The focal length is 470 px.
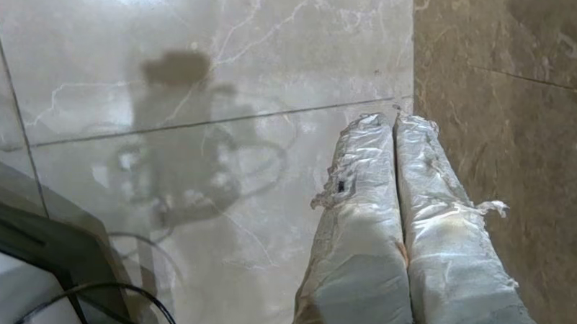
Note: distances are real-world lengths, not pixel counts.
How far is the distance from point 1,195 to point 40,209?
0.05 m

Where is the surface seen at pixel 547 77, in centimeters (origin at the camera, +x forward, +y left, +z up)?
(46.9, -28.1, 9.2)

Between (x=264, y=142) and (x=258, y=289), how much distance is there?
0.882 feet

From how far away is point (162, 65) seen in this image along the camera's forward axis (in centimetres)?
65.2

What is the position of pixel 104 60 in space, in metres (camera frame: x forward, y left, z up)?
(0.633, 0.234, 0.131)

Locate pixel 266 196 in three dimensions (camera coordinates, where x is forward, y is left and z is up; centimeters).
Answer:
(75.8, 3.1, -5.6)

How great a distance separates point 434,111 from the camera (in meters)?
0.71

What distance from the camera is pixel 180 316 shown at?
797 millimetres

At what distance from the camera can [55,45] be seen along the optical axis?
613 mm

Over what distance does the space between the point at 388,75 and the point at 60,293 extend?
0.53m

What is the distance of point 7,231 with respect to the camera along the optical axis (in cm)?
47.2

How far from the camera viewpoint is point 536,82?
1.592ft

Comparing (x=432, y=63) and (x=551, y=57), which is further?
(x=432, y=63)

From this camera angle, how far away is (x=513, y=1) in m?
0.50

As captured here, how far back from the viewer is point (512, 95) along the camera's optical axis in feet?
1.73

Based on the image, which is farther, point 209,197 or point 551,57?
point 209,197

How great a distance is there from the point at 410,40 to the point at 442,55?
0.284ft

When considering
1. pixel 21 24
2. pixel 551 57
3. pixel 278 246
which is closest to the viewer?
pixel 551 57

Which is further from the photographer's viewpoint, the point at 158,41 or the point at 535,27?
the point at 158,41

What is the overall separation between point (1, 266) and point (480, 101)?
0.56 meters

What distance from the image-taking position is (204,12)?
0.64 metres

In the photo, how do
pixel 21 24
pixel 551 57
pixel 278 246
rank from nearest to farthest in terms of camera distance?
pixel 551 57
pixel 21 24
pixel 278 246

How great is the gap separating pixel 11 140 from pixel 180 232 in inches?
10.00
